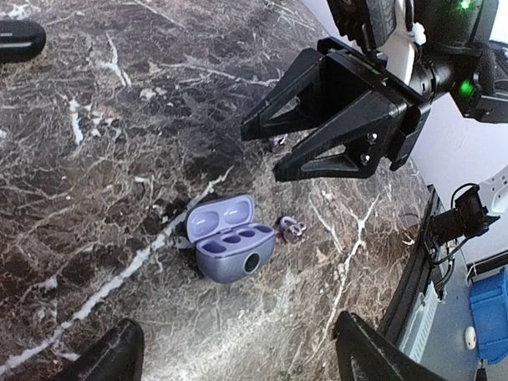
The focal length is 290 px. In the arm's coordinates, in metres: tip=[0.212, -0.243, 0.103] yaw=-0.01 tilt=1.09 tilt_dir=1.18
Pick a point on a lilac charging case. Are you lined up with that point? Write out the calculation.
Lilac charging case: pixel (234, 246)
Going straight down, the gripper lands at: (154, 333)
Offset right in the image ≈ 0.037 m
Offset up in the image ≈ 0.056 m
Image right, in the arm's axes = (cos(yaw), sin(yaw)) = (cos(-0.01), sin(-0.01)) = (1.000, -0.010)
Image up, in the arm's axes = (-sin(yaw), cos(yaw)) = (0.010, 1.000)
Move = offset right × image right + offset up × image up = 0.037 × (1.000, -0.010) + 0.056 × (0.010, 1.000) = (0.038, 0.056) m
New position = tip + move = (0.212, -0.243) + (0.038, 0.056) = (0.250, -0.187) m
Length of the move = √(0.038² + 0.056²) = 0.068 m
Lined up (within 0.02 m)? 0.068 ≥ 0.02, so no
